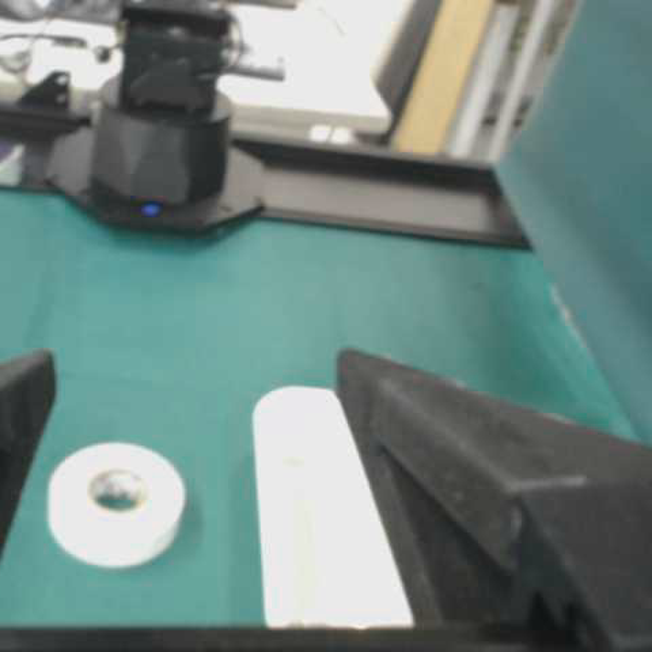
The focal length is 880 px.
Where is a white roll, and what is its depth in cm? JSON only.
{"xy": [116, 496], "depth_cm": 50.9}
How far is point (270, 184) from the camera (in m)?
0.846
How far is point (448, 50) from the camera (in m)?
2.486
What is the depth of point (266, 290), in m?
0.711
